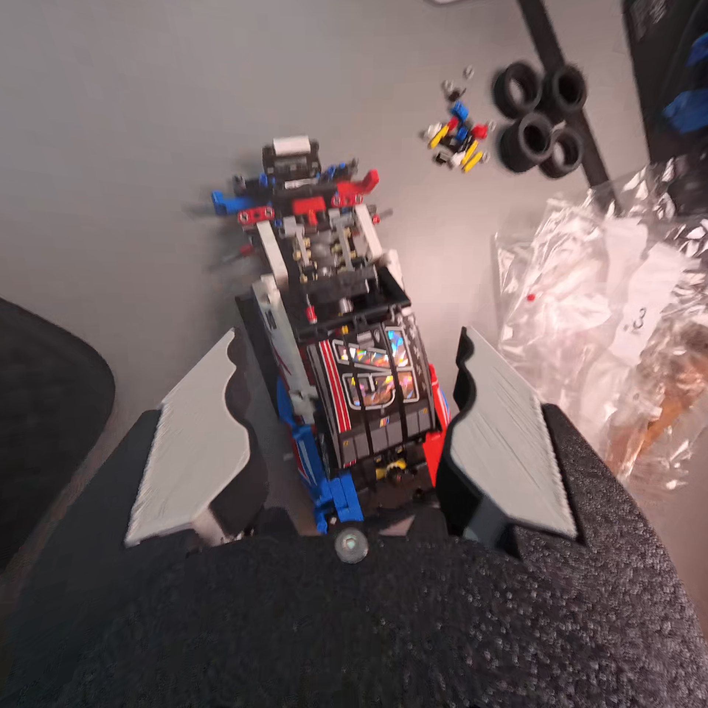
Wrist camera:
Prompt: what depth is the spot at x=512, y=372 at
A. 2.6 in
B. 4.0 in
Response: B

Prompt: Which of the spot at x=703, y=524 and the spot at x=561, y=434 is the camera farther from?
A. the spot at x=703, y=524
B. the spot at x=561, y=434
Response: A

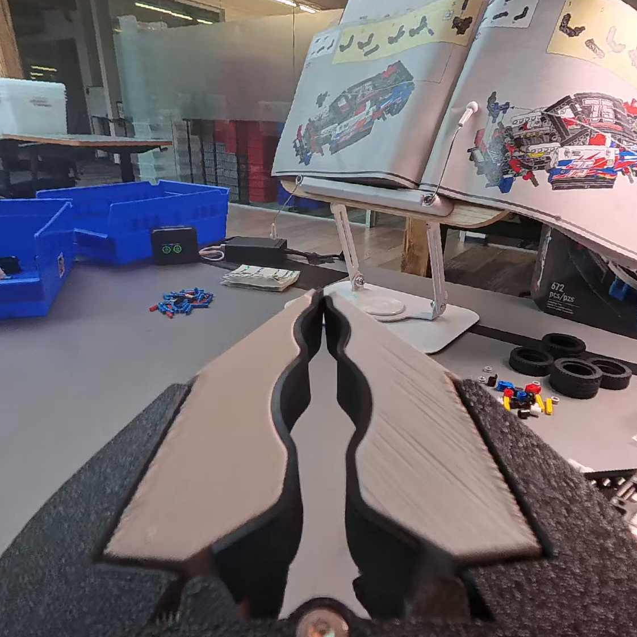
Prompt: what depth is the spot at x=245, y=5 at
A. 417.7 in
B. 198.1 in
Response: B

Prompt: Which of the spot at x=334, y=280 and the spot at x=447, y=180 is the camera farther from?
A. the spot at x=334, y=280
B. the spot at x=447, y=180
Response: A

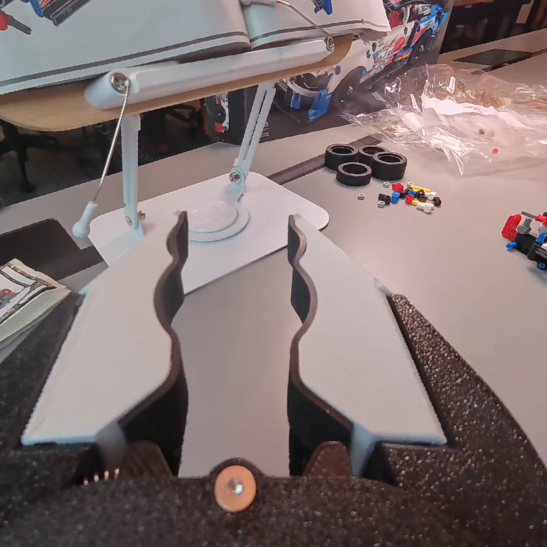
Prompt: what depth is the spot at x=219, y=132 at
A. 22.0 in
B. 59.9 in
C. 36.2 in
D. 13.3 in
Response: A

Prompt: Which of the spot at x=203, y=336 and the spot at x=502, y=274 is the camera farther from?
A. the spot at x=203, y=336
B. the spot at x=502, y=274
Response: B

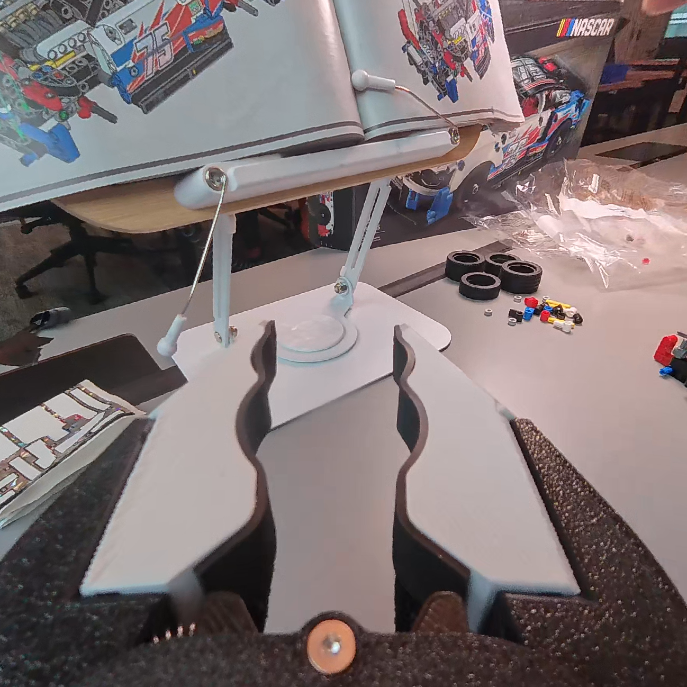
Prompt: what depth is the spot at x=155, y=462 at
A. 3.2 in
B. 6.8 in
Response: A

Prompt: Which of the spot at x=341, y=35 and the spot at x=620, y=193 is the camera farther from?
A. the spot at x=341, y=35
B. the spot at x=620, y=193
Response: B

